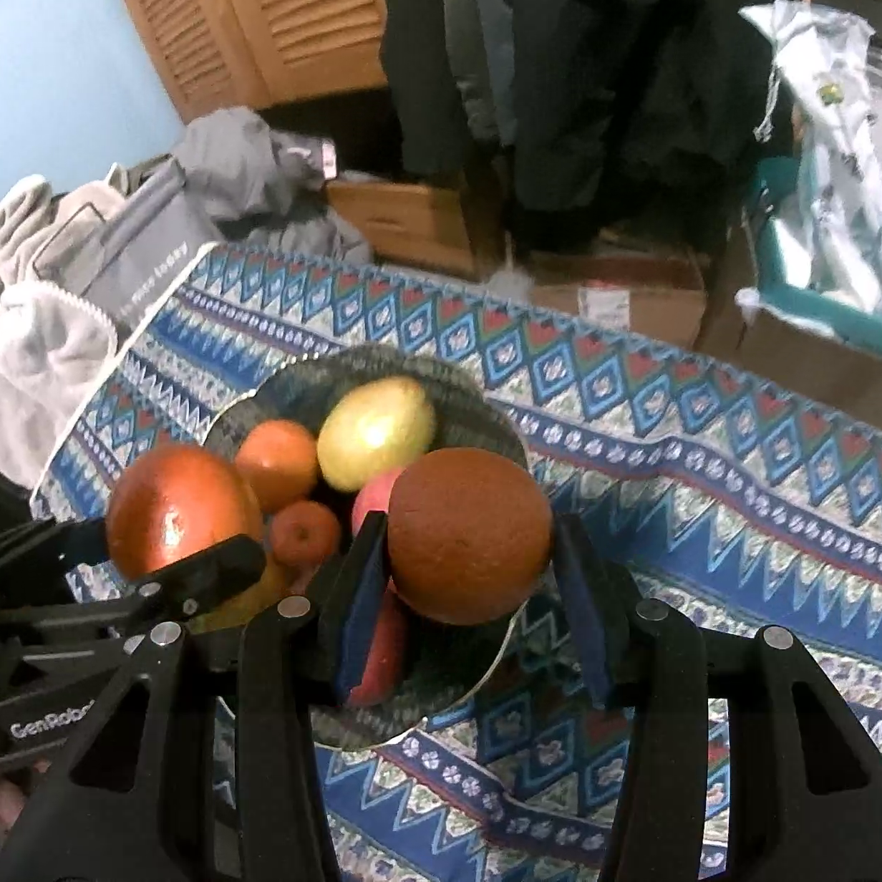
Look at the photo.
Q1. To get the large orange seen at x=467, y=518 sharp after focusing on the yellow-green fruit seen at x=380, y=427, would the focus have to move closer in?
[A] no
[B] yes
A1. [B] yes

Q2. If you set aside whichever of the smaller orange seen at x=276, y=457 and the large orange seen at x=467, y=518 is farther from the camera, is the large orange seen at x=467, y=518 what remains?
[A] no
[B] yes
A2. [B] yes

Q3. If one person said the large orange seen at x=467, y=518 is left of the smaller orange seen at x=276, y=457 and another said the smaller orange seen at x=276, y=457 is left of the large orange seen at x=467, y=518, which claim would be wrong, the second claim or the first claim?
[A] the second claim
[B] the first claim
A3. [B] the first claim

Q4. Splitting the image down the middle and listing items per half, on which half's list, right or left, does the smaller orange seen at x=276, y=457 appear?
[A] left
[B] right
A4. [A] left

